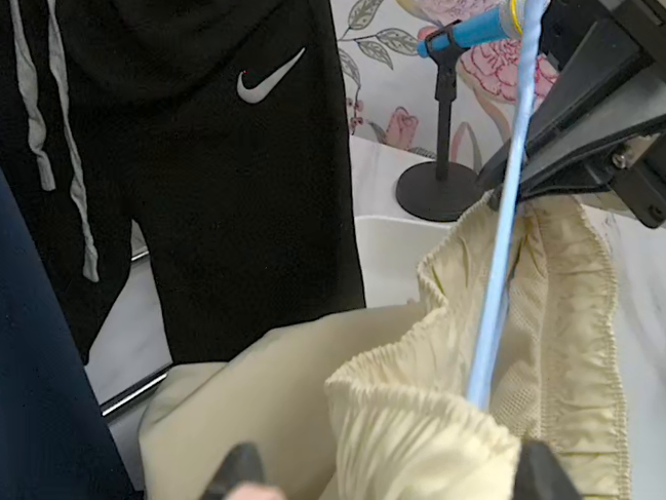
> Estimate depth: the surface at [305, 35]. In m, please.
0.418 m
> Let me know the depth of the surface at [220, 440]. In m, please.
0.431 m
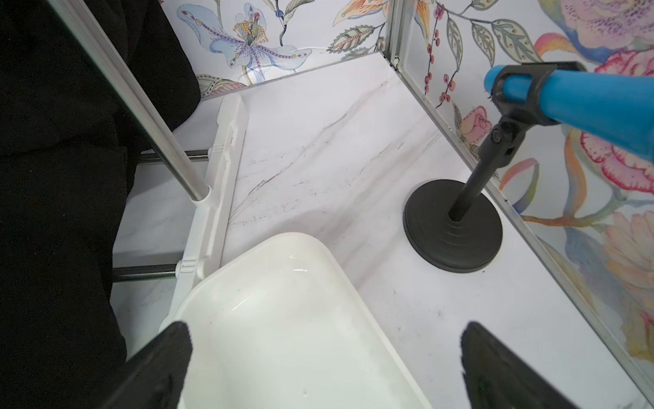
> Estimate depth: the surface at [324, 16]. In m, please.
0.503 m
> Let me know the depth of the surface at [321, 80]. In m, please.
0.516 m
